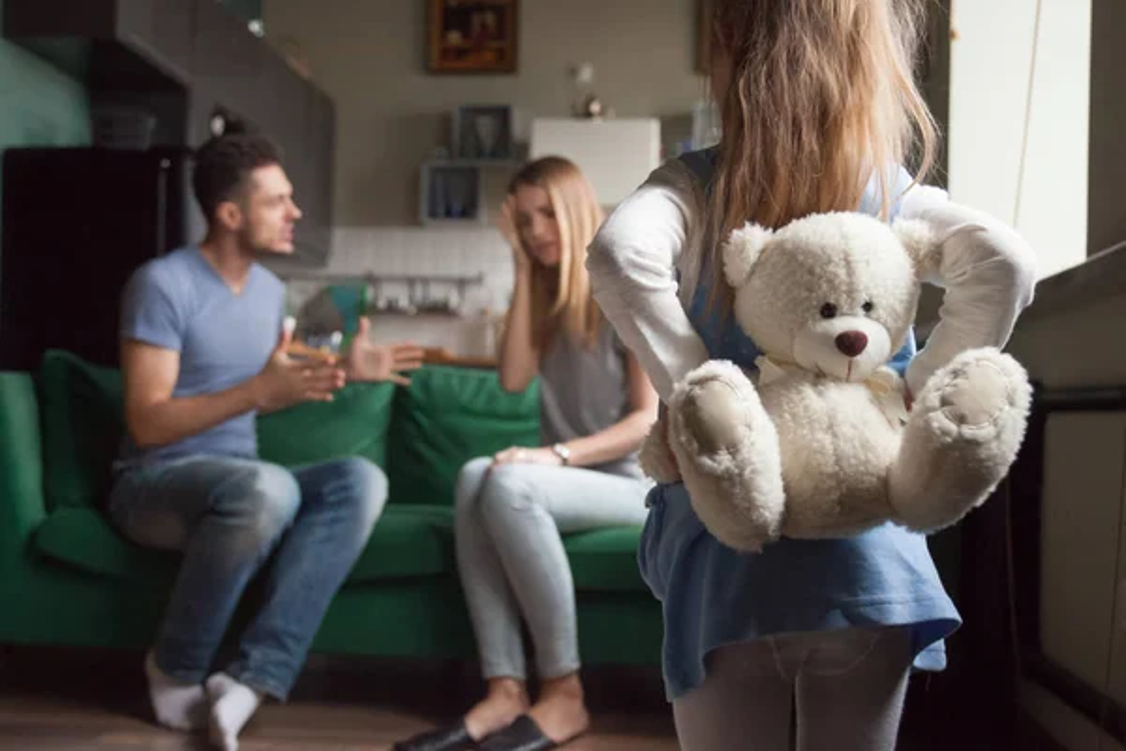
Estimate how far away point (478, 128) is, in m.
5.82
